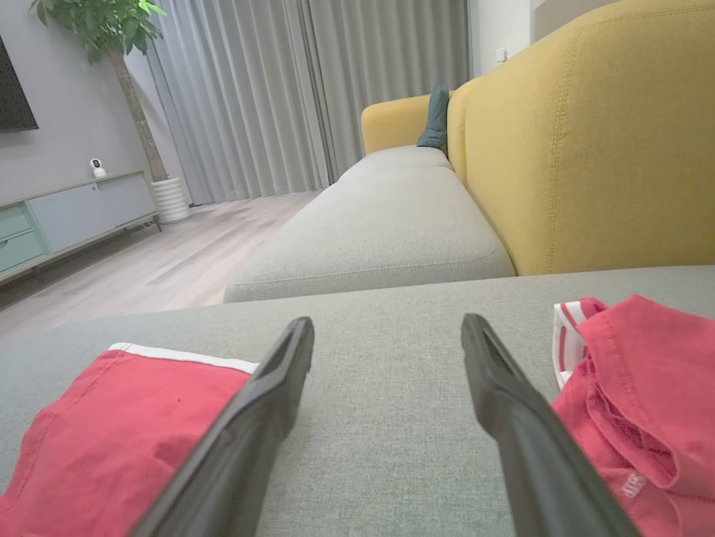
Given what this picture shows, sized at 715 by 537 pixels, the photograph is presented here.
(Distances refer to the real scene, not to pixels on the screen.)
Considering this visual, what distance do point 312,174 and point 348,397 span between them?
3.854 m

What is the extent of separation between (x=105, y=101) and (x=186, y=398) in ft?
12.564

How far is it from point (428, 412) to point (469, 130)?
1.265m

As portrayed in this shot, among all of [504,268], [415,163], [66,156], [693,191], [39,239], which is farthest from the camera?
[66,156]

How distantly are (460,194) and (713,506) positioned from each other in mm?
973

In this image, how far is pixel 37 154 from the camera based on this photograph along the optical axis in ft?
8.481

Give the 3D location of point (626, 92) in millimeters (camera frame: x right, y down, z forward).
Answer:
(335, -221, 442)

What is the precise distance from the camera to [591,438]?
17.5cm

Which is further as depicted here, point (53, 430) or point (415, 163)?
point (415, 163)

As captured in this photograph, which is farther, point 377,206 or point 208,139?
point 208,139

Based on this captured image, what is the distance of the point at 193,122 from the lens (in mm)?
3933

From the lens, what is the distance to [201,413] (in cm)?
21.8

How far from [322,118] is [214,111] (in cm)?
108.7

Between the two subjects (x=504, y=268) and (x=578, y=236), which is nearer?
(x=578, y=236)

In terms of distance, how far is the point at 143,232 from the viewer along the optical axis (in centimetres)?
331.6

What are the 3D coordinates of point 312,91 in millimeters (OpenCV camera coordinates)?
(-423, -1680, 3648)

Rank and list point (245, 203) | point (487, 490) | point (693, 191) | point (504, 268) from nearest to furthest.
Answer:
point (487, 490)
point (693, 191)
point (504, 268)
point (245, 203)

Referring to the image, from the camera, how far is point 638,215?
19.19 inches

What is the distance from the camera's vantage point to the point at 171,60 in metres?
3.744

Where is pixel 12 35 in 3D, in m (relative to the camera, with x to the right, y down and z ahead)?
(-2.229, -1.504, 2.474)

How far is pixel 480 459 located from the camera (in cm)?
20.3

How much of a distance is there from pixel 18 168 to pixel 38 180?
0.132 m

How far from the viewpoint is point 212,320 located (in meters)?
0.468
